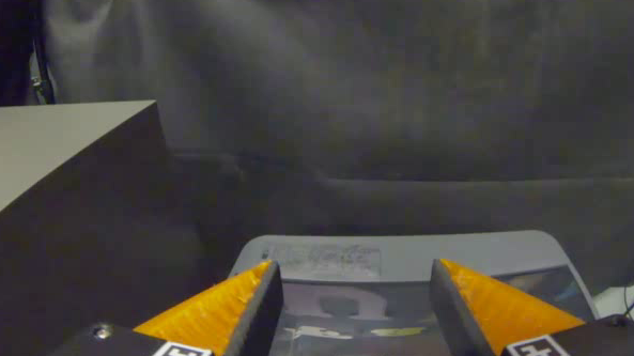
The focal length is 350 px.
Input: Find the difference in distance from the camera, the spot at (x=317, y=294) versus the spot at (x=546, y=340). (Unit: centimetres) Just the number.
Output: 26.0
Input: What distance is there between the spot at (x=546, y=340) and the spot at (x=310, y=71)? (Unit: centimetres) Just the number.
Output: 44.3
Input: Looking at this photo, what's the depth of the spot at (x=465, y=256)? (Unit: centimetres) Just the number.
Output: 34.2
